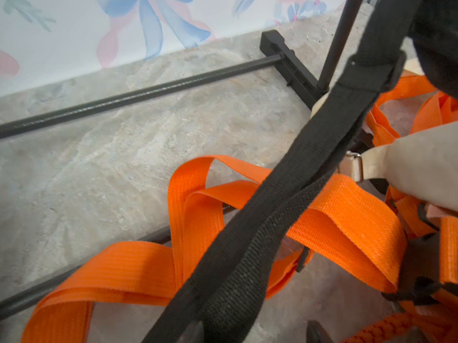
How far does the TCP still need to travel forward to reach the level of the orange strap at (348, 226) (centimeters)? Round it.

6 centimeters.

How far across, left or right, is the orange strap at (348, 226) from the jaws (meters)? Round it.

Right 0.06 meters.

